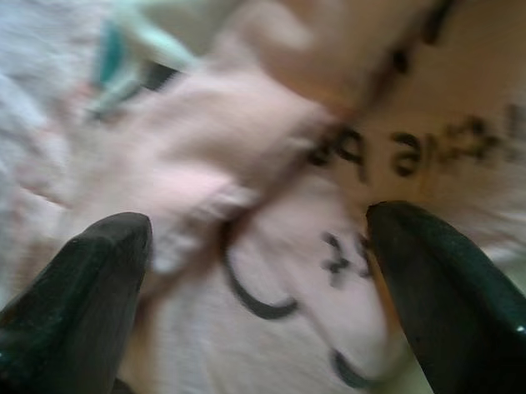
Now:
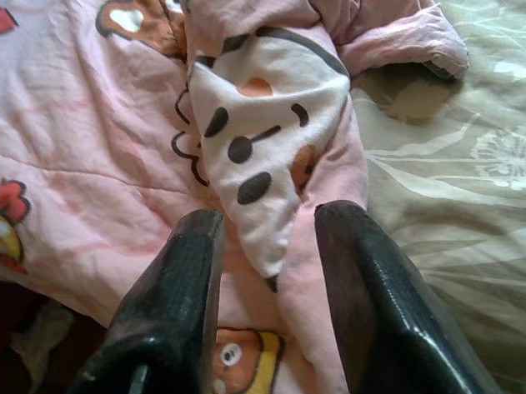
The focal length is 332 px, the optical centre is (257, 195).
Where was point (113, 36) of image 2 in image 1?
out of view
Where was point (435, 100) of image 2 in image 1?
out of view
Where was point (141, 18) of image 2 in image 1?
out of view
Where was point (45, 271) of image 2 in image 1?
out of view
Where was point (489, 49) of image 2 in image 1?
out of view
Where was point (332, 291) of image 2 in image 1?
on the gripper
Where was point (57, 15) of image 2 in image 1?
out of view
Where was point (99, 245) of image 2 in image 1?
out of view
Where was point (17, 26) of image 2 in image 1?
out of view
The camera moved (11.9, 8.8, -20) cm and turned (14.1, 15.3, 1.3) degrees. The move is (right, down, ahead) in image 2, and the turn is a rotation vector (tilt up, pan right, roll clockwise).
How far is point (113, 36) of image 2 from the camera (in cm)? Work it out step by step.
Match in image 1: out of view, so can't triangulate
Depth ≈ 34.2 cm
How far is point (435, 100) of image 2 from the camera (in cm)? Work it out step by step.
Match in image 1: out of view, so can't triangulate
Depth ≈ 27.1 cm
